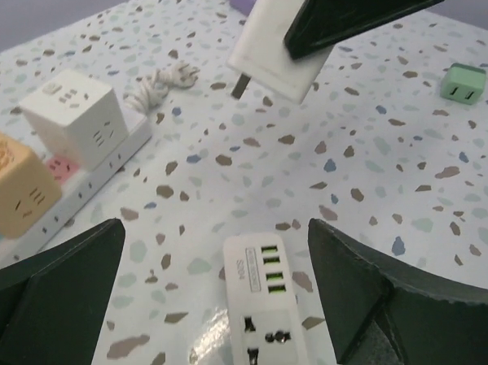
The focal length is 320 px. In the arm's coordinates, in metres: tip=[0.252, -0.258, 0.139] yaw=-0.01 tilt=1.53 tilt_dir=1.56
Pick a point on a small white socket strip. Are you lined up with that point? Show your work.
Small white socket strip: at (264, 301)
Going straight down, the gripper lands at: (225, 300)
Error right in the image ≈ 0.028 m
Error up in the image ≈ -0.002 m
Image right, in the arm's axes = (cos(yaw), sin(yaw)) = (cos(-0.01), sin(-0.01)) = (1.000, -0.010)
Image up, in the arm's axes = (-sin(yaw), cos(yaw)) = (0.010, 1.000)
Move = error right × image right + error up × image up = 0.028 × (1.000, -0.010) + (-0.002) × (0.010, 1.000) = (0.028, -0.002) m
Goal = tip + move = (0.252, -0.258) + (0.028, -0.002) = (0.280, -0.260) m
Length of the move = √(0.028² + (-0.002)²) = 0.028 m
Lined up (within 0.02 m)? 0.028 ≥ 0.02, so no
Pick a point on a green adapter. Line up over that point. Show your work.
Green adapter: at (462, 82)
Going straight down, the gripper lands at: (225, 300)
Error right in the image ≈ 0.291 m
Error up in the image ≈ 0.256 m
Image right, in the arm's axes = (cos(yaw), sin(yaw)) = (cos(-0.01), sin(-0.01)) = (1.000, -0.010)
Image up, in the arm's axes = (-sin(yaw), cos(yaw)) = (0.010, 1.000)
Move = error right × image right + error up × image up = 0.291 × (1.000, -0.010) + 0.256 × (0.010, 1.000) = (0.294, 0.253) m
Goal = tip + move = (0.252, -0.258) + (0.294, 0.253) = (0.546, -0.005) m
Length of the move = √(0.294² + 0.253²) = 0.388 m
Already lined up (within 0.02 m)? 0.388 ≥ 0.02, so no
